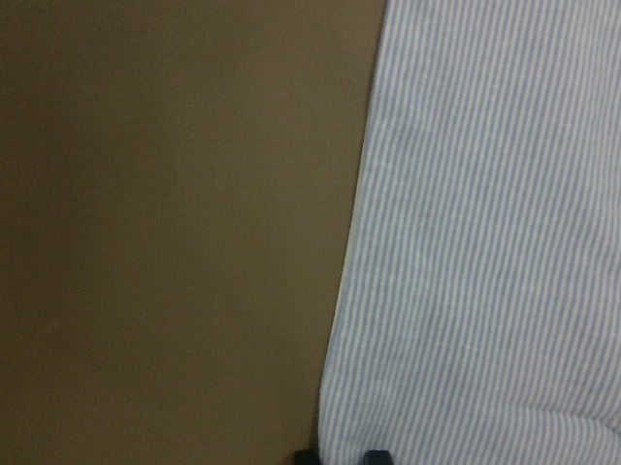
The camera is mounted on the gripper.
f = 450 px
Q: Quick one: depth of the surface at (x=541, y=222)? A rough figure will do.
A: Around 15cm
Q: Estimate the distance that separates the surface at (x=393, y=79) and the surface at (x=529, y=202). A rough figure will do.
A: Around 6cm
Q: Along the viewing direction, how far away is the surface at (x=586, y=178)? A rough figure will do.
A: Around 15cm
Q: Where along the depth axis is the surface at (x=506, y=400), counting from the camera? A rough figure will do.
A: Around 15cm
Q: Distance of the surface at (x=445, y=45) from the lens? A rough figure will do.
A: Around 15cm
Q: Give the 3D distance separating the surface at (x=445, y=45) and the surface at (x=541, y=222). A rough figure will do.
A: Around 7cm
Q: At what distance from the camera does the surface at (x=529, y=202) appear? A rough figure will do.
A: Around 15cm
